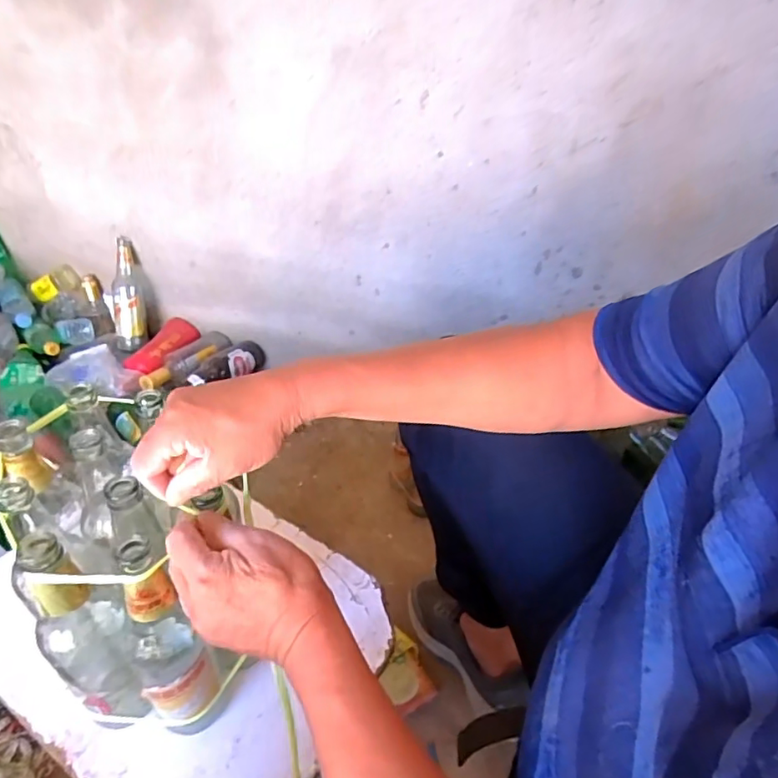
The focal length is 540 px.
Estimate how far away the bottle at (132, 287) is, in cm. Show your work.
Opposite edges: (121, 236), (133, 352)
True size ≈ 26.9 cm
Size in the image = √((133 − 121)² + (352 − 236)²) = 117 px
Distance = focal length × true size / size in the image = 540 × 26.9 / 117 = 124.2 cm
